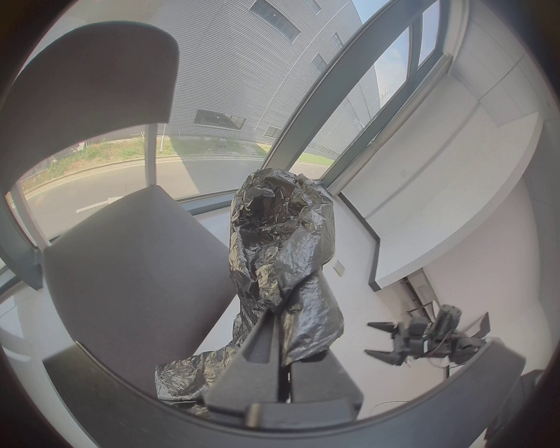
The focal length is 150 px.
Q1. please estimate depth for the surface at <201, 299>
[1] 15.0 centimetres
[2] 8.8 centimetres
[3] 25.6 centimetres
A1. 3

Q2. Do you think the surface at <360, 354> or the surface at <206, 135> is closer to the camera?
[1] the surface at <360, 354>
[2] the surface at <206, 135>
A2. 2

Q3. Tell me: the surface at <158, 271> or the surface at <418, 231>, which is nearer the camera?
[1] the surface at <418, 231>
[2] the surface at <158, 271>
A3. 2

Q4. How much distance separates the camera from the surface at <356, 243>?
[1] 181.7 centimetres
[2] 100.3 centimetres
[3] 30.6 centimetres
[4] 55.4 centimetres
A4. 1

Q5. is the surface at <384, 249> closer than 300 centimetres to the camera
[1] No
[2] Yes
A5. 2

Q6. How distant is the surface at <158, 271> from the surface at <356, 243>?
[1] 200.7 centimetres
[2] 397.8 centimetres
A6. 1

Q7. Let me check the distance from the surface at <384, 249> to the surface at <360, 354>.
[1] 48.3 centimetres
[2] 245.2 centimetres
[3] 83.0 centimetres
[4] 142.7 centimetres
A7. 4

